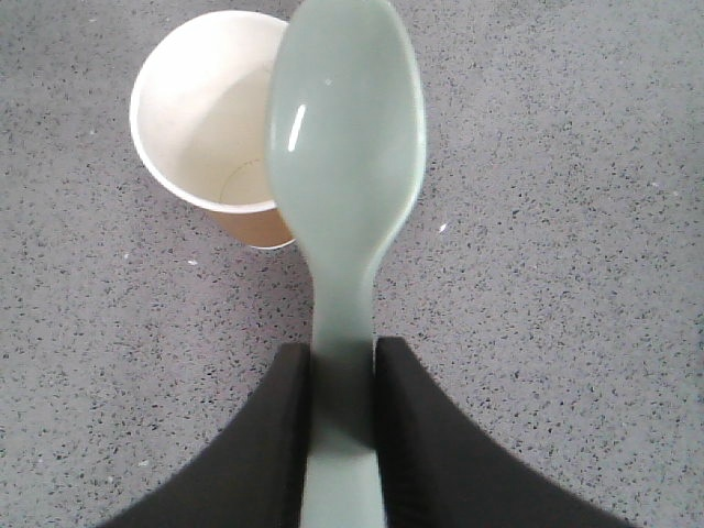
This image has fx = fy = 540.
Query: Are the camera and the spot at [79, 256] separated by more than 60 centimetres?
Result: no
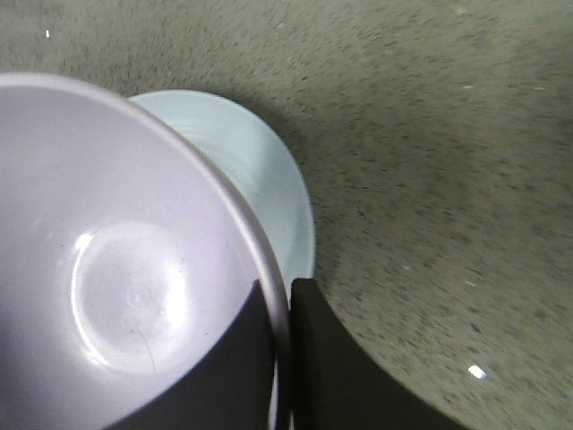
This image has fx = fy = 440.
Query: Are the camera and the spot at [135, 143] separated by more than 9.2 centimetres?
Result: yes
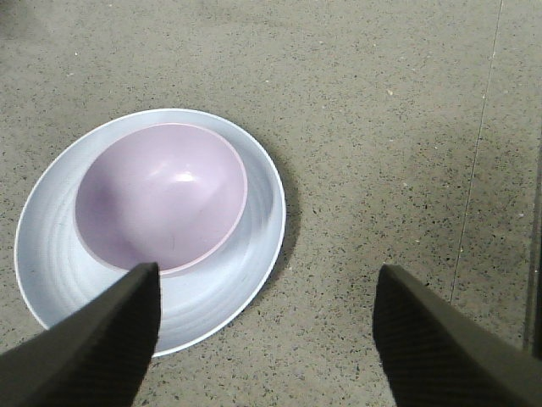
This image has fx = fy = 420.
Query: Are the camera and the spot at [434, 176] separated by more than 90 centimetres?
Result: no
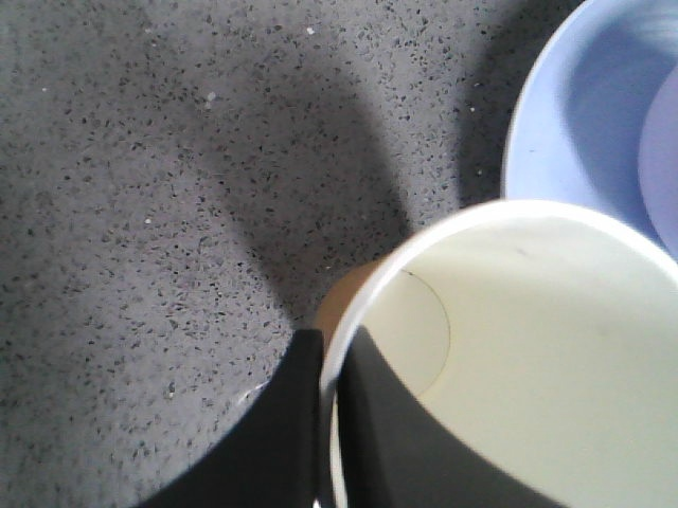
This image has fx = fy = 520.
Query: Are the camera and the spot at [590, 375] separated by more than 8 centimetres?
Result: yes
